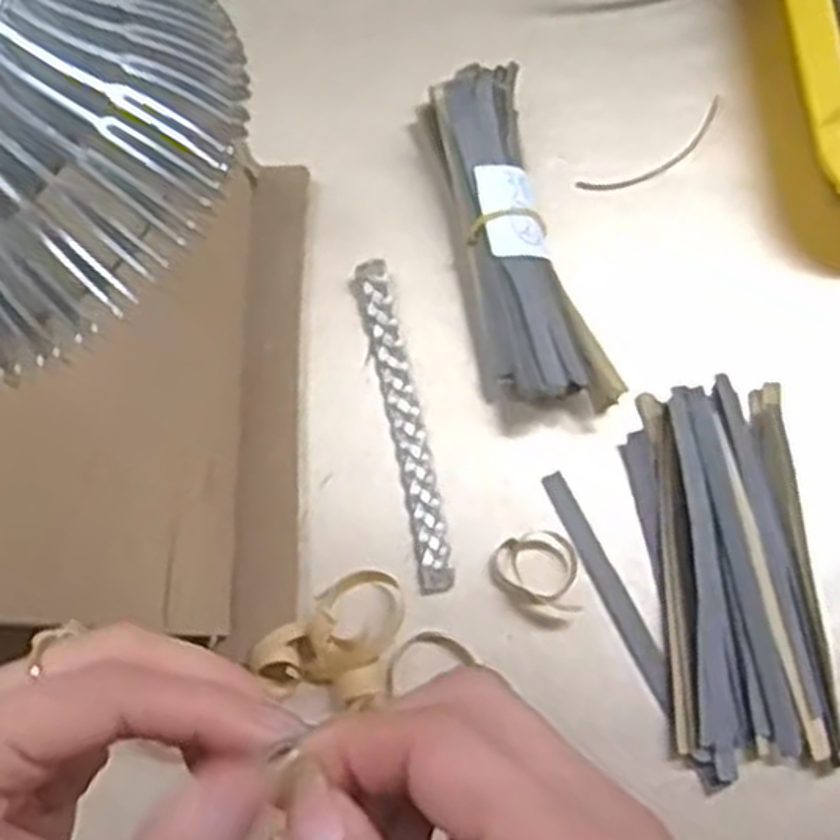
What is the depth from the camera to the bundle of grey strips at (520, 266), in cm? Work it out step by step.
Edge pixels: (478, 63), (597, 412)
Physical size parallel to the image plane ≈ 15.2 cm
Size in pixels = sqrt((597 - 478)^2 + (412 - 63)^2) = 369 px
Focal length ≈ 1090 px
Depth = focal length * physical size / size in pixels = 1090 * 15.2 / 369 = 44.9 cm
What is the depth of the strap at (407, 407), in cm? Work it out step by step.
Edge pixels: (367, 260), (443, 593)
Physical size parallel to the image plane ≈ 13.8 cm
Size in pixels = sqrt((443 - 367)^2 + (593 - 260)^2) = 342 px
Depth = focal length * physical size / size in pixels = 1090 * 13.8 / 342 = 44.0 cm
